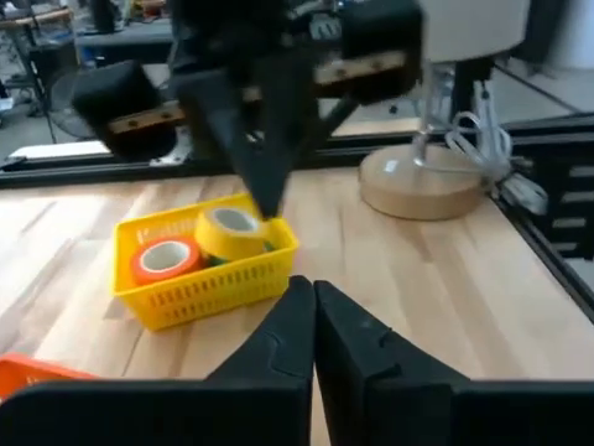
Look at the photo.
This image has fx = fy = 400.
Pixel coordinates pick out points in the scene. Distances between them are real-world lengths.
From the point at (412, 126) to the point at (444, 45) it is 11.3 inches.
The depth gap between the point at (507, 243) and the farther point at (555, 150) is 5.7 inches.
From the point at (555, 150) to the point at (318, 307) it is 23.3 inches.
The point at (318, 307) has a depth from the camera of 3.4 inches.
The point at (161, 357) is at a depth of 12.4 inches.
In camera coordinates, the point at (444, 45) has a depth of 13.9 inches.
Between the point at (27, 135) and the point at (412, 126), the more distant from the lens is the point at (27, 135).
